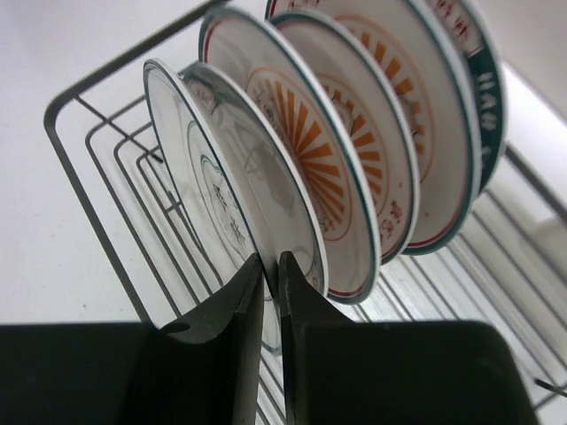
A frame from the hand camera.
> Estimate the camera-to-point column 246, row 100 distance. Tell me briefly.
Depth: 6.6 inches.
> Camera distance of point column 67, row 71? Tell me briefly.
Roughly 15.4 inches from the viewpoint.
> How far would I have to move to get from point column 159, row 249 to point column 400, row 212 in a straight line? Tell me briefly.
Straight line: 9.2 inches.
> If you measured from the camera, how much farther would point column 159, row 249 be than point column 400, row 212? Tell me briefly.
Point column 159, row 249 sits 5.4 inches further back.
